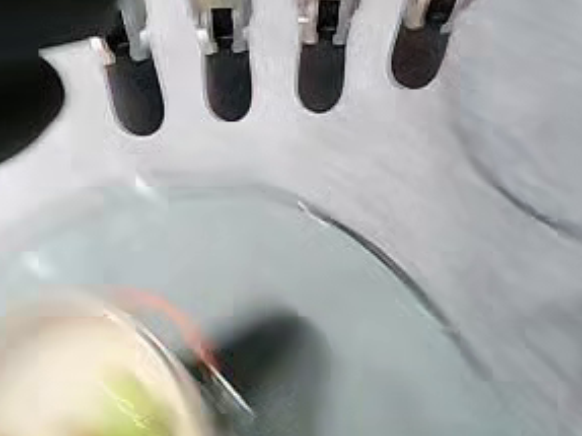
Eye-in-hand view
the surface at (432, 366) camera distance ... 68.3 cm
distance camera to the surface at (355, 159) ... 75.5 cm
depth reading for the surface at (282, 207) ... 79.0 cm
